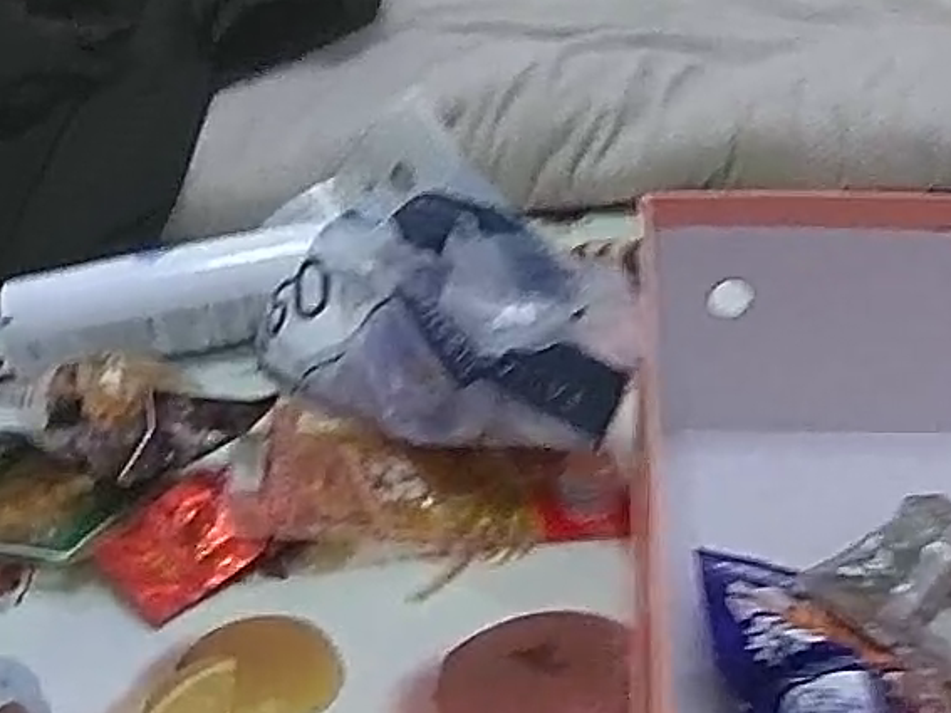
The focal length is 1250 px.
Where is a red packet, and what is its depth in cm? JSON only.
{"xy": [178, 547], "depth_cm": 51.7}
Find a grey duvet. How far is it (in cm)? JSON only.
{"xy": [807, 91], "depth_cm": 75.0}
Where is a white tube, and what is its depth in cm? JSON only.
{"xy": [136, 301], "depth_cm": 65.0}
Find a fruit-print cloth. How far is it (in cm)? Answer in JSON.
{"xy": [254, 695], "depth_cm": 45.5}
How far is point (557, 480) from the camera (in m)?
0.537
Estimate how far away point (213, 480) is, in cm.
54.1
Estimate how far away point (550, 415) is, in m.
0.503
